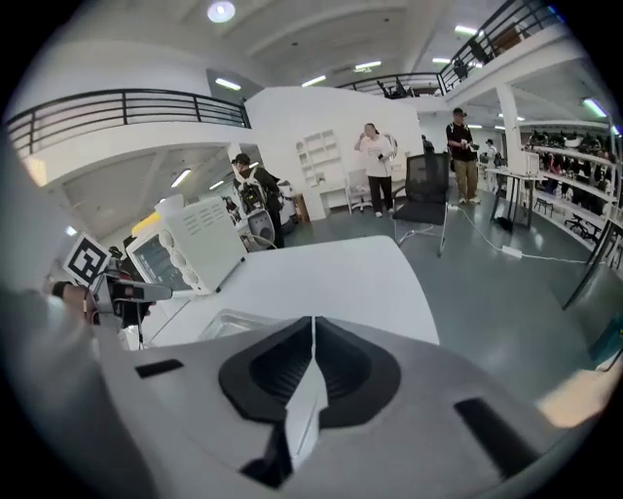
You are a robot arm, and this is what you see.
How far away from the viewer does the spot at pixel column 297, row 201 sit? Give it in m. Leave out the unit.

3.40

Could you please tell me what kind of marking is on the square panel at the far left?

A black-and-white fiducial marker pattern

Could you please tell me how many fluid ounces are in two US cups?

16 fluid ounces

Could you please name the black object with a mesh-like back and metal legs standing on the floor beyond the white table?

An office chair

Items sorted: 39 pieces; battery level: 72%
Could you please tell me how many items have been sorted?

39 pieces

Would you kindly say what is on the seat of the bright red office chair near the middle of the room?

The office chair there is black, not red.

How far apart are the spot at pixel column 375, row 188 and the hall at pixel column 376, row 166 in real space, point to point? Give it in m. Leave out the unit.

0.40

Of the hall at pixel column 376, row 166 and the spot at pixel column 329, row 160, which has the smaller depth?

hall at pixel column 376, row 166

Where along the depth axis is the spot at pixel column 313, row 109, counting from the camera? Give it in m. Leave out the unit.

2.67

